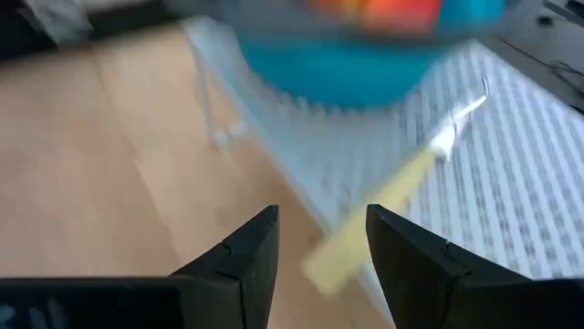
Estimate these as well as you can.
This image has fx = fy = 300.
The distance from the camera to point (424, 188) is 6.9 in.
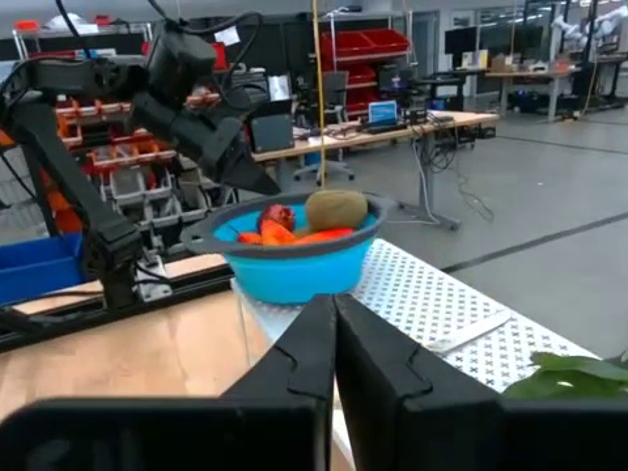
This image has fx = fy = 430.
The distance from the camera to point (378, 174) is 172.8 in.
